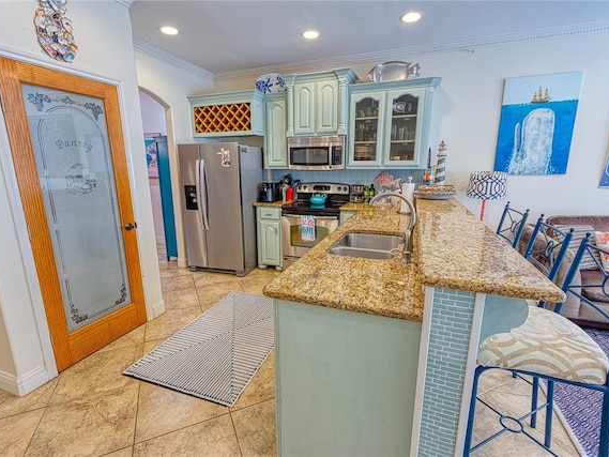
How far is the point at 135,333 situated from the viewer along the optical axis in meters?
2.51

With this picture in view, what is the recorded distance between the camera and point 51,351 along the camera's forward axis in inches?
76.1

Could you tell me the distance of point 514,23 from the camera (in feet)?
9.26

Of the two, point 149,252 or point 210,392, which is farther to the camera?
point 149,252

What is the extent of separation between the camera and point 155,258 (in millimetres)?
2731

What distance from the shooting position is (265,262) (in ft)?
13.1

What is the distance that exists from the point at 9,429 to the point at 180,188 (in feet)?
8.92

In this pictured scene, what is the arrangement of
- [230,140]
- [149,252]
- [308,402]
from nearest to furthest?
[308,402] → [149,252] → [230,140]

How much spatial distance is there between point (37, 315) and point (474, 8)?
396 centimetres

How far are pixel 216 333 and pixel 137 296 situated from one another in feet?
2.54

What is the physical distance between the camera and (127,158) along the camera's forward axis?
2378 mm

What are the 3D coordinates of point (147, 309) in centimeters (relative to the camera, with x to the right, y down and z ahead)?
(-144, 74, 267)

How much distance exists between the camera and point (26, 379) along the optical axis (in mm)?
1811

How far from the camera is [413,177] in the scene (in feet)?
12.1

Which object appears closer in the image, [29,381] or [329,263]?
[329,263]

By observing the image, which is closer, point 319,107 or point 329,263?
point 329,263

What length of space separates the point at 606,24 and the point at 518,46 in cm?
67

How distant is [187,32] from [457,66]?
113 inches

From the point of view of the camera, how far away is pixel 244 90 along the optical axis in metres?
3.91

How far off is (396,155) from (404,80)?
777mm

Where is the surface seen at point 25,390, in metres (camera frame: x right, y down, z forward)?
(-1.75, 1.01, 1.81)

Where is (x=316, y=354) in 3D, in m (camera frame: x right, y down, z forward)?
(0.04, 0.49, 1.16)

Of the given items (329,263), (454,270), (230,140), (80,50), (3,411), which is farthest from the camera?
(230,140)
